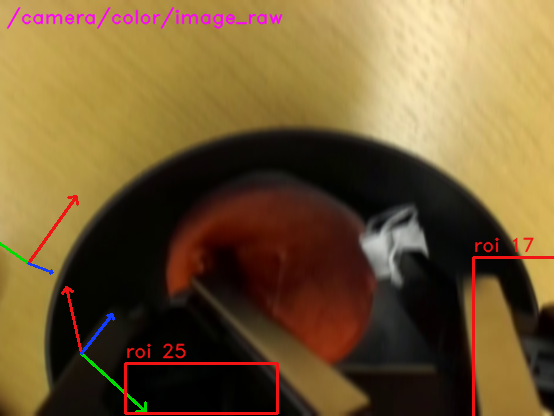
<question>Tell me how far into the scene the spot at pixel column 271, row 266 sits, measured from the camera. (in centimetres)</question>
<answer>13.6 cm</answer>
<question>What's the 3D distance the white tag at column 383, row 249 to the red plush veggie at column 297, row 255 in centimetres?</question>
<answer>3.4 cm</answer>
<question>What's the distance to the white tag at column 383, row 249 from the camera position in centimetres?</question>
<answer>15.4 cm</answer>
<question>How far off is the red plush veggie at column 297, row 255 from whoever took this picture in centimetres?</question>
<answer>13.8 cm</answer>
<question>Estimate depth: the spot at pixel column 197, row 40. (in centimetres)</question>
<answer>18.0 cm</answer>
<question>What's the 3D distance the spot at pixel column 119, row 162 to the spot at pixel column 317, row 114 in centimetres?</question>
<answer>9.3 cm</answer>
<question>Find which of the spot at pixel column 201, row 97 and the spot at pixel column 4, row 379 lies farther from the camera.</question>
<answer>the spot at pixel column 4, row 379</answer>
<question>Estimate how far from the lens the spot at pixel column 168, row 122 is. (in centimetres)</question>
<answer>19.0 cm</answer>
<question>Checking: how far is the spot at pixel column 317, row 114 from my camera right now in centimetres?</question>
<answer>19.1 cm</answer>
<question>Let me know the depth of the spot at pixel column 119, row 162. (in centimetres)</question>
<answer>19.4 cm</answer>
